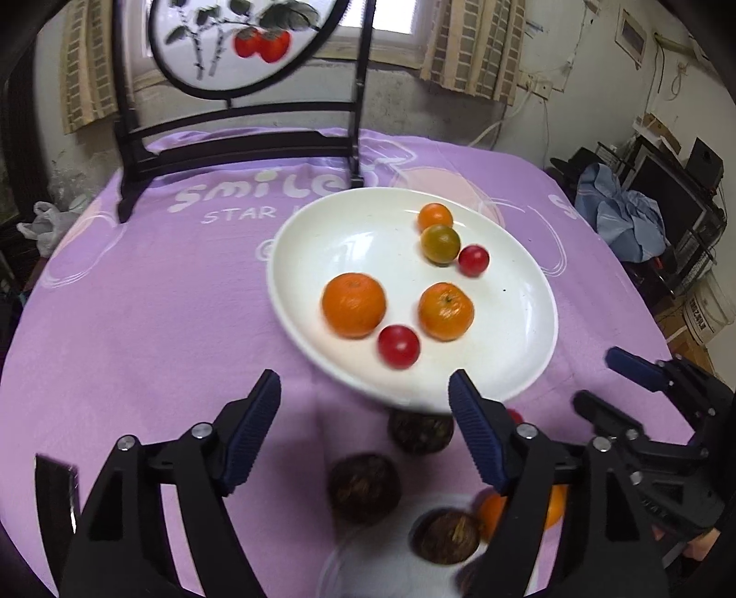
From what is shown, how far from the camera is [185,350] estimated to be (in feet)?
0.622

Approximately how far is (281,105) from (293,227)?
0.196 meters

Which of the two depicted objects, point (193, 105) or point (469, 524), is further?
point (193, 105)

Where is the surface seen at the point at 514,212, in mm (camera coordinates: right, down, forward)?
(219, -133, 357)

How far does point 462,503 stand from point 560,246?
1.155 feet

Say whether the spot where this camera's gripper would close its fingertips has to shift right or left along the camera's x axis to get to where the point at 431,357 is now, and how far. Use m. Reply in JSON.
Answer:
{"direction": "right", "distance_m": 0.050}

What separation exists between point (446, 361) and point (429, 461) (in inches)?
2.97

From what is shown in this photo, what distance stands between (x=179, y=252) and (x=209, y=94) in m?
0.223

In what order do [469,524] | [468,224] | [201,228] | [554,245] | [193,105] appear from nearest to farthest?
[469,524], [201,228], [468,224], [554,245], [193,105]

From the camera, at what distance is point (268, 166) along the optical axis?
363 millimetres

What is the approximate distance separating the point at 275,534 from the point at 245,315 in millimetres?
166

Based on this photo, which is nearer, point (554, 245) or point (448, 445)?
point (448, 445)

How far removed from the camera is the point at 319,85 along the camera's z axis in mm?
732

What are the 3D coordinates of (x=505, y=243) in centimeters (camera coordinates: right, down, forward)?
(15.7, -6.6, 28.1)

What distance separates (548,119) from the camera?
83.2 centimetres

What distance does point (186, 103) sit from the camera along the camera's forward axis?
66.0cm

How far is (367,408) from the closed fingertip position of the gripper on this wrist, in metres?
0.065

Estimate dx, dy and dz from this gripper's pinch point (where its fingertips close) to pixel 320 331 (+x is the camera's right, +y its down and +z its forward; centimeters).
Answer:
(-3.0, -1.5, 6.7)

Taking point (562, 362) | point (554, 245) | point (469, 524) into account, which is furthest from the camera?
point (554, 245)

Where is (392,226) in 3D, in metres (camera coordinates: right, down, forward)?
(0.030, -0.083, 0.296)

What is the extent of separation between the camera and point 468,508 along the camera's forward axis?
0.475 feet

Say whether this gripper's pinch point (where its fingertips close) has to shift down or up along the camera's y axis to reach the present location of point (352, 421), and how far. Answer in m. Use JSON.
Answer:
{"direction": "down", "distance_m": 0.044}

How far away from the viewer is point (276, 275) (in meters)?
0.203

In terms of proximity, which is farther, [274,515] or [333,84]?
[333,84]

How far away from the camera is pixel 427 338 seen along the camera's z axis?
0.214 m

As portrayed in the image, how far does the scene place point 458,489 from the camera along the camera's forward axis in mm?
154

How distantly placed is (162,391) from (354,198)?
0.859 ft
